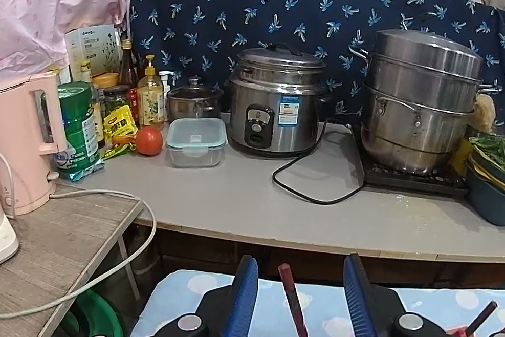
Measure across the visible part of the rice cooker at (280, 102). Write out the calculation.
True span ≈ 22.1 cm
Endpoints: (231, 99), (319, 106)
Span in the image = √((319 - 231)² + (106 - 99)²) = 88 px
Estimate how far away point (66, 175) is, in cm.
57.6
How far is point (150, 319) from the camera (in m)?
0.388
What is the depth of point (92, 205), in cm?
48.8
